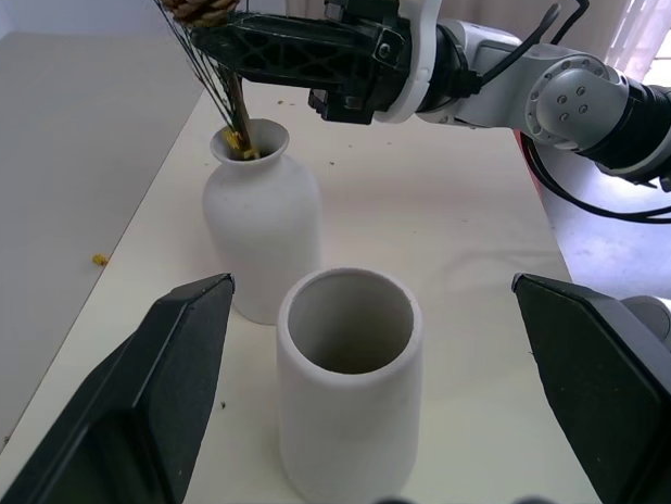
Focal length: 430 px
Operator: How much depth separates the spot at pixel x=231, y=205 from the spot at pixel x=53, y=376? [centimeters]
Robot: about 5.0 centimetres
Operator: Give me the direct distance from the spot at pixel x=49, y=366 to the spot at pixel x=152, y=338. [centimeters]
Robot: about 30.7 centimetres
Operator: Tell me the distance from the viewpoint to the spot at pixel x=301, y=191. [centimeters]
Robot: about 26.8 centimetres
